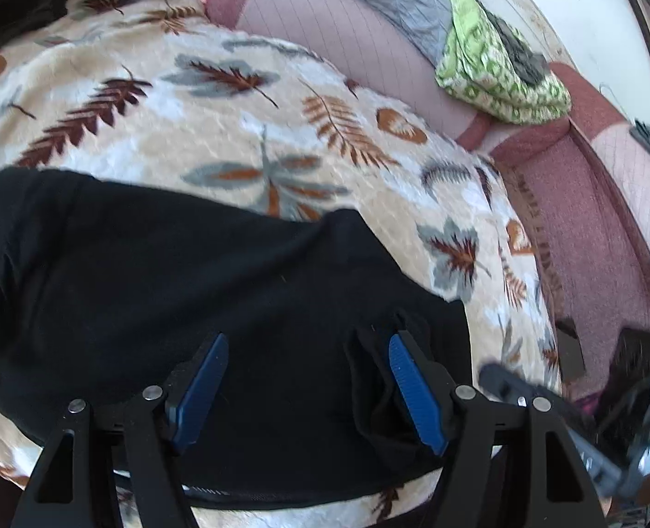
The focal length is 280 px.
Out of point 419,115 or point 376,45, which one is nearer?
point 376,45

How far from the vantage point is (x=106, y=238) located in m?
0.122

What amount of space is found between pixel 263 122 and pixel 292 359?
9.46 inches

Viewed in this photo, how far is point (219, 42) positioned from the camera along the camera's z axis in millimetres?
325

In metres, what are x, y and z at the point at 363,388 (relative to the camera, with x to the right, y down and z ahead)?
(0.027, 0.082, 0.175)

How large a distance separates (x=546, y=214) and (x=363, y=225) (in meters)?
0.720

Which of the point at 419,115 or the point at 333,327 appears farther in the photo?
the point at 419,115

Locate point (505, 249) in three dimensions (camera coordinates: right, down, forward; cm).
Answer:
(36.3, -2.6, 48.7)

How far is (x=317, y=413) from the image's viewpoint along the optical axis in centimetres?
16.4

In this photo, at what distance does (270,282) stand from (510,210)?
0.672 m

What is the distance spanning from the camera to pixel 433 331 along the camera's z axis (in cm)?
24.8

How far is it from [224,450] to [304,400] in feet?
0.197

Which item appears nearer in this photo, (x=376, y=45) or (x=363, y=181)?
(x=363, y=181)

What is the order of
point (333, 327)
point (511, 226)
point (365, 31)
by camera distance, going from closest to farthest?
point (333, 327) → point (365, 31) → point (511, 226)

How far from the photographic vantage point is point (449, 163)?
0.513 metres

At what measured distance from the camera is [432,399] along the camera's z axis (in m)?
0.072

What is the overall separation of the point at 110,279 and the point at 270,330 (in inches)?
4.00

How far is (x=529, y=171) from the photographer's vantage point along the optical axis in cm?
68.5

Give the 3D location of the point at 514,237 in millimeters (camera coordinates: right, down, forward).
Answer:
(425, -56, 531)

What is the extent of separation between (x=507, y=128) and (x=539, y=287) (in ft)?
1.535

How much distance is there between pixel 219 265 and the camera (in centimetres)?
16.3

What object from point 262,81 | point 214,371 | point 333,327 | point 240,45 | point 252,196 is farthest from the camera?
point 240,45

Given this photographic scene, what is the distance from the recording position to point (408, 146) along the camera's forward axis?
443 millimetres
